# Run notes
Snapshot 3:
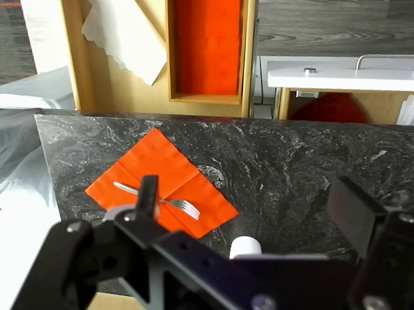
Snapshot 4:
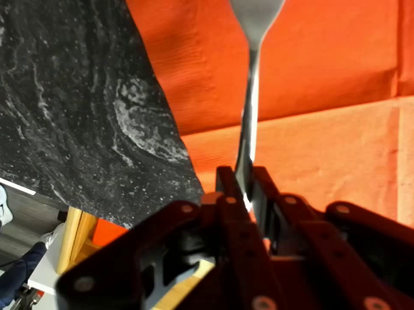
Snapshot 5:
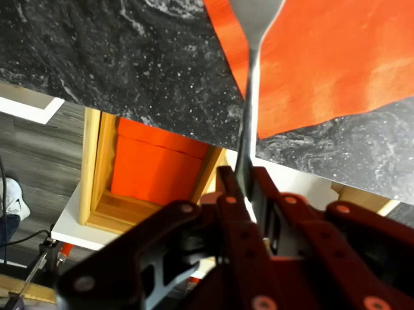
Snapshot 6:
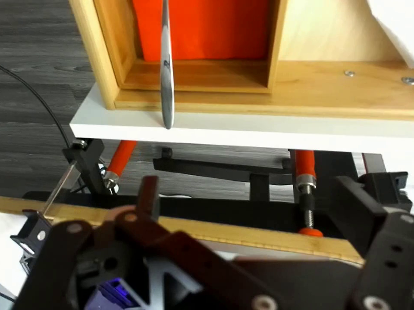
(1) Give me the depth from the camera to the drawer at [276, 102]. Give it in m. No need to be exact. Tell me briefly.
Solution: 0.30m or so.
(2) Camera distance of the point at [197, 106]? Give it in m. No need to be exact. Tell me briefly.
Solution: Around 0.31m.
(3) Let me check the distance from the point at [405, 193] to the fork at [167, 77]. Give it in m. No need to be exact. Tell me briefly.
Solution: Around 0.25m, point to point.
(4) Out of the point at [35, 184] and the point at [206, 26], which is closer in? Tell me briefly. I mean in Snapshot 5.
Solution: The point at [206, 26], it seems.
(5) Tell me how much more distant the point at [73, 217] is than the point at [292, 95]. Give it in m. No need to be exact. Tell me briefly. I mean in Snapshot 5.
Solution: Estimated 0.26m.
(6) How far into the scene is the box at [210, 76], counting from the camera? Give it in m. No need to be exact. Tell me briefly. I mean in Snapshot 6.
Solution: That's 0.32m.
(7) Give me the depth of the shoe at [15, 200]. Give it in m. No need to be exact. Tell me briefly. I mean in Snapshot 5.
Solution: Around 1.64m.
